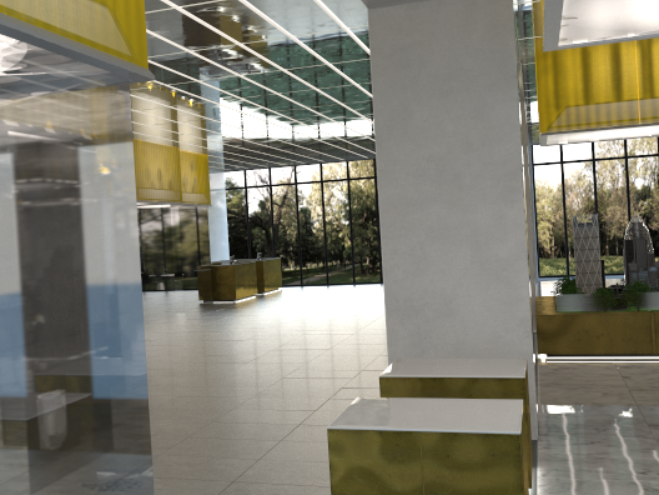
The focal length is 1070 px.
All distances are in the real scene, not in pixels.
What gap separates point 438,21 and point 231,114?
15790mm

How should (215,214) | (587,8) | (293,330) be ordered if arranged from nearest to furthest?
(587,8) → (293,330) → (215,214)

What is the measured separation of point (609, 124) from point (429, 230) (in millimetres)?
8395

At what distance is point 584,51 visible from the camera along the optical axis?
21768 millimetres

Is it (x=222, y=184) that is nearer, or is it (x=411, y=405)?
(x=411, y=405)

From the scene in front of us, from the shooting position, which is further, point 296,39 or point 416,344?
point 296,39

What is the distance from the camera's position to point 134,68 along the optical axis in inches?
309

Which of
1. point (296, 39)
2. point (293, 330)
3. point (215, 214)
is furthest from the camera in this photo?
point (215, 214)

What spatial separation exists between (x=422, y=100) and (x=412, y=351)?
3109 millimetres

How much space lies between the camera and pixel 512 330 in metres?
14.2

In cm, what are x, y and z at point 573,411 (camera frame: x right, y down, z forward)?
(306, 221, 1629)

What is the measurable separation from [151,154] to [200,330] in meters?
7.33

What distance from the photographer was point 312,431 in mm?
14732

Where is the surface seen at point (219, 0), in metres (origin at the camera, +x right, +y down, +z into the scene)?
(-1.47, -3.44, 15.30)

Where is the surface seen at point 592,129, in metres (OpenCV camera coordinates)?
(4.38, -2.10, 21.79)

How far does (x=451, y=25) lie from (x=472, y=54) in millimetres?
435

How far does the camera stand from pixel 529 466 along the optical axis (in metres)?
11.2

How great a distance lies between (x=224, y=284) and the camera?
44.0m

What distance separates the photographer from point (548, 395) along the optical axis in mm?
17801

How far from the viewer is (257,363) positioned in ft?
74.3

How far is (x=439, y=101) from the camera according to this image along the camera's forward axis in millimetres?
14305

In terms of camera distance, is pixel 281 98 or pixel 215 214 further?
pixel 215 214

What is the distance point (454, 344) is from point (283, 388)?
204 inches
